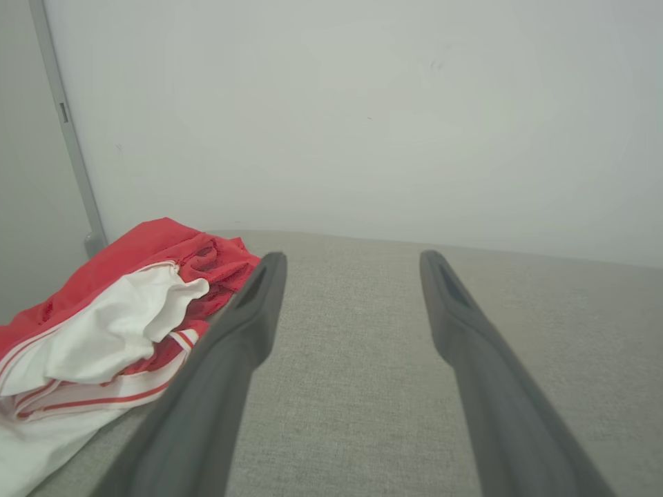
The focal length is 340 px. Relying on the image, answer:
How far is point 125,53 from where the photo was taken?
63.5 cm

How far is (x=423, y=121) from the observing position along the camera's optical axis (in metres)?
0.58

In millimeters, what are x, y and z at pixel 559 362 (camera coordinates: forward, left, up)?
(275, -198, -100)

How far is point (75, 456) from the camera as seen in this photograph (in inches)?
9.06

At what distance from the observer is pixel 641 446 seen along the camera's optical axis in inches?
8.21

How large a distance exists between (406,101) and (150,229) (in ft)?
1.45

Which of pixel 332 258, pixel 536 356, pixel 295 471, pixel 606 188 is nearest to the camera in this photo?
pixel 295 471

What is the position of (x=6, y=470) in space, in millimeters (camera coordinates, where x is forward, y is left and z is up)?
(211, 198, -135)

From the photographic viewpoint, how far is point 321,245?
487 millimetres

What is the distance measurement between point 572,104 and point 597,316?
15.18 inches

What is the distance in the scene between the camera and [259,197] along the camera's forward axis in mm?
708

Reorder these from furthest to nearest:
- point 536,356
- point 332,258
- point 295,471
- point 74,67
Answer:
point 74,67 > point 332,258 > point 536,356 > point 295,471

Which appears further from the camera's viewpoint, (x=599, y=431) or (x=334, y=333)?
(x=334, y=333)

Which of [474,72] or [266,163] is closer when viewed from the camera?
[474,72]

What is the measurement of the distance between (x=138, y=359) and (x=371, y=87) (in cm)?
52.2

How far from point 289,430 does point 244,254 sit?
23.3cm

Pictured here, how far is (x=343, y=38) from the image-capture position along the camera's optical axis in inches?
21.58

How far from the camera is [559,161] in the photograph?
555mm

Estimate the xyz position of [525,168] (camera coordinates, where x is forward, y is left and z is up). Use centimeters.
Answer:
(57.1, -34.8, 14.5)

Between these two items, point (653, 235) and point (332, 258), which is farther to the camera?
point (653, 235)

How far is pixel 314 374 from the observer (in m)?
0.28

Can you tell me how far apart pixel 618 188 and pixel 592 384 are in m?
0.48

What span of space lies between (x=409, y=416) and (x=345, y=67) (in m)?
0.54
